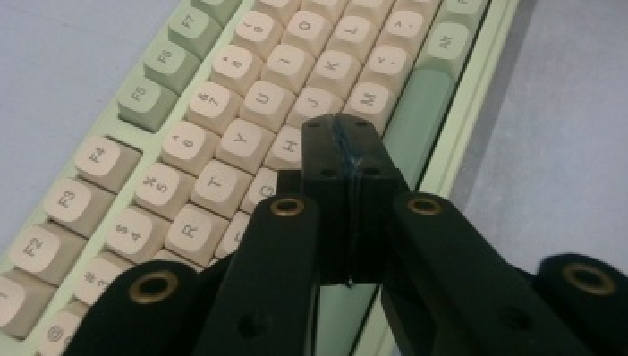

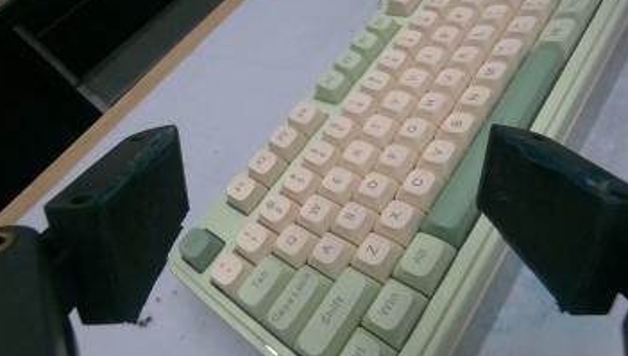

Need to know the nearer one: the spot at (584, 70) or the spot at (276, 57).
spot at (584, 70)
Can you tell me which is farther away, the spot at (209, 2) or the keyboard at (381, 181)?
spot at (209, 2)
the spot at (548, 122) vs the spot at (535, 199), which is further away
spot at (548, 122)
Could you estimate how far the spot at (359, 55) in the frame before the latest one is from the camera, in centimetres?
15.6
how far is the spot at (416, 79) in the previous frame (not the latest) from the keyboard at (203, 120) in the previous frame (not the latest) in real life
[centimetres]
8.3
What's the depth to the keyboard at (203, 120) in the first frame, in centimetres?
14.9
